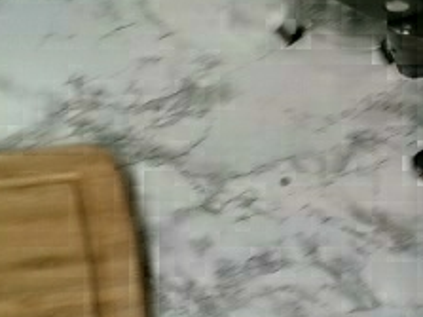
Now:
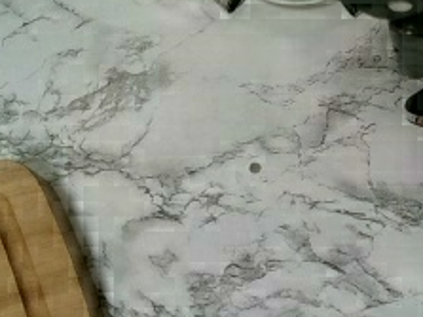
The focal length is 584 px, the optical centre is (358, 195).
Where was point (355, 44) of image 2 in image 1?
[384, 90]
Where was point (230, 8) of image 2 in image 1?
[289, 42]
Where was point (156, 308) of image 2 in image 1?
[188, 283]
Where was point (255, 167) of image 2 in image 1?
[284, 181]
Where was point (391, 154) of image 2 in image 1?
[395, 190]
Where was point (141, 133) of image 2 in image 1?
[199, 138]
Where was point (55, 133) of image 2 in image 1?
[130, 127]
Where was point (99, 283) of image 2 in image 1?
[146, 255]
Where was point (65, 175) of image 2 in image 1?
[133, 163]
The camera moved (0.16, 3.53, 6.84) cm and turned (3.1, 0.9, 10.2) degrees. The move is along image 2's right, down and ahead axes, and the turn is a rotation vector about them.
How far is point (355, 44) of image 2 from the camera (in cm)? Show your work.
Same point in image 1: (384, 90)
Lens distortion: small
Without the rotation = (384, 90) rotated by (-3.1, -0.9, -10.2) degrees = (359, 120)
Parallax in y = 120 - 44 = 76 px
Pixels from centre = 120 - 195 = -75 px
Depth = (focal length * move down - pixels from centre * move ahead) / parallax = (584 * 3.53 - (-75) * 6.84) / 76 = (2061.52 - (-513)) / 76 = 2574.52 / 76 = 33.9 cm
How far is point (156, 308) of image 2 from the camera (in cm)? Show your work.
Same point in image 1: (188, 283)
Lens distortion: small
Without the rotation = (188, 283) rotated by (-3.1, -0.9, -10.2) degrees = (198, 346)
Parallax in x = 198 - 156 = 42 px
Pixels from centre = 198 - 358 = -160 px
Depth = (focal length * move right - pixels from centre * move ahead) / parallax = (584 * 0.16 - (-160) * 6.84) / 42 = (93.44 - (-1094.4)) / 42 = 1187.84 / 42 = 28.3 cm
